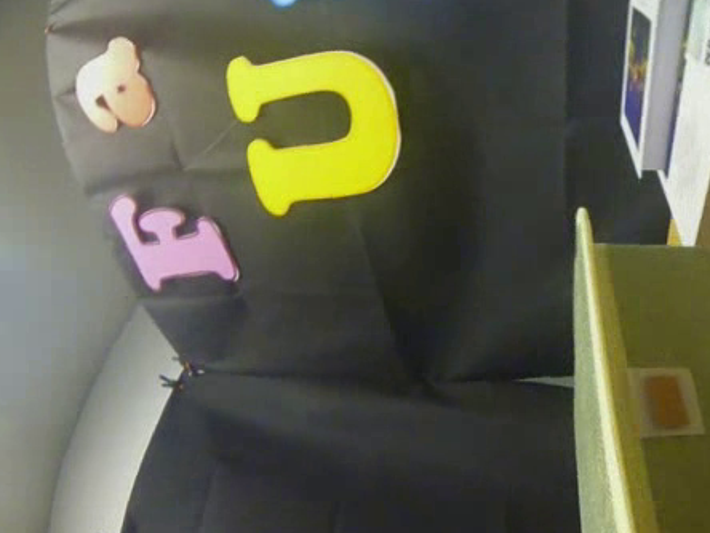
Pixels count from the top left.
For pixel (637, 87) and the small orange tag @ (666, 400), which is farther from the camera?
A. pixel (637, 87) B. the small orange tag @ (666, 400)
A
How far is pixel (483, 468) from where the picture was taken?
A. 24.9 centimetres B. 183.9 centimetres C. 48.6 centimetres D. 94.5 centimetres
D
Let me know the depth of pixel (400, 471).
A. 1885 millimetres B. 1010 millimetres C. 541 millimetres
B
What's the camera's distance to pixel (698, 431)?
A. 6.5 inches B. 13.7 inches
A
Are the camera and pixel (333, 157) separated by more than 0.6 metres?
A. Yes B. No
A
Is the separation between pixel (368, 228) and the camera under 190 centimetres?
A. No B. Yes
B
